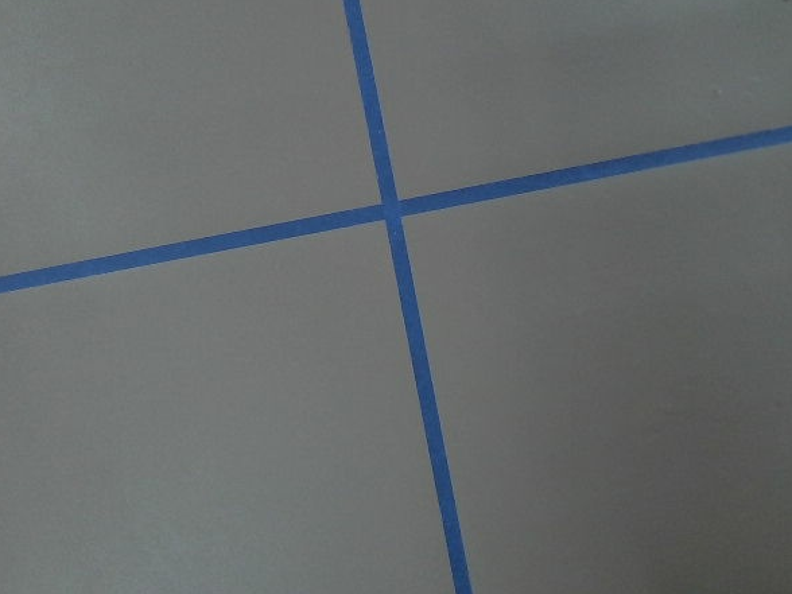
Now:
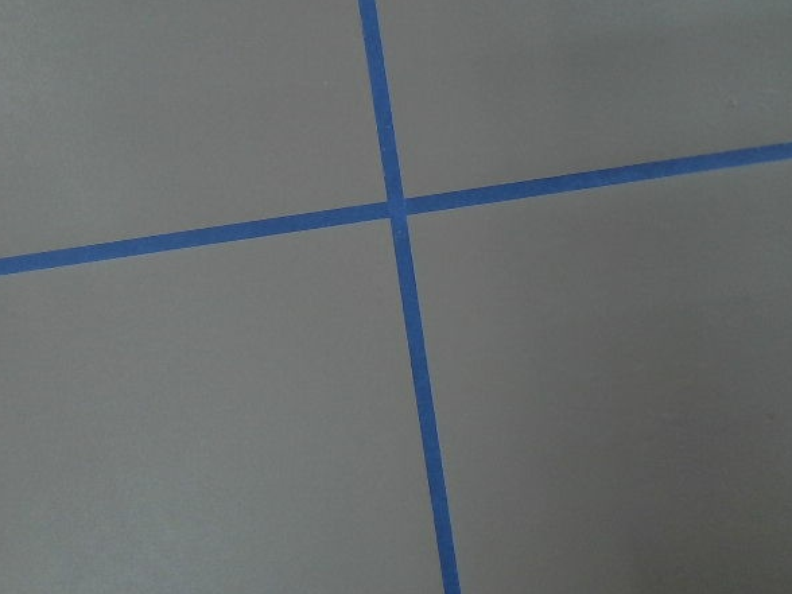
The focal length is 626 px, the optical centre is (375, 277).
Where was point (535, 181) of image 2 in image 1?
[526, 177]
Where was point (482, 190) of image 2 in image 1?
[475, 189]
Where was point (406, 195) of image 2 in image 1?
[399, 197]
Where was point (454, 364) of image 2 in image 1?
[455, 362]
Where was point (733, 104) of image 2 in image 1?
[719, 93]
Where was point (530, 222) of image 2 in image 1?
[523, 218]
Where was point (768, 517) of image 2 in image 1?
[782, 507]
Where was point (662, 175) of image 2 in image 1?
[652, 166]
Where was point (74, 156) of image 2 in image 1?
[75, 174]
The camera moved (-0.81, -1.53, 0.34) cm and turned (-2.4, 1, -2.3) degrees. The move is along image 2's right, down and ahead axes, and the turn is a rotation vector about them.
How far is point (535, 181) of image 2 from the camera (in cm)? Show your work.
Same point in image 1: (526, 177)
Lens distortion: small
Without the rotation = (526, 177) rotated by (2.4, -1, 2.3) degrees = (520, 156)
Shift in y = 156 − 181 = -25 px
Pixels from centre = 156 − 277 = -121 px
Depth = (focal length × move down − pixels from centre × move ahead) / shift = (626 × (-1.53) − (-121) × 0.34) / (-25) = (-957.78 − (-41.14)) / (-25) = -916.64 / (-25) = 36.7 cm
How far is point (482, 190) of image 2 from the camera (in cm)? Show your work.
Same point in image 1: (475, 189)
Lens distortion: small
Without the rotation = (475, 189) rotated by (2.4, -1, 2.3) degrees = (468, 166)
Shift in y = 166 − 190 = -24 px
Pixels from centre = 166 − 277 = -111 px
Depth = (focal length × move down − pixels from centre × move ahead) / shift = (626 × (-1.53) − (-111) × 0.34) / (-24) = (-957.78 − (-37.74)) / (-24) = -920.04 / (-24) = 38.3 cm
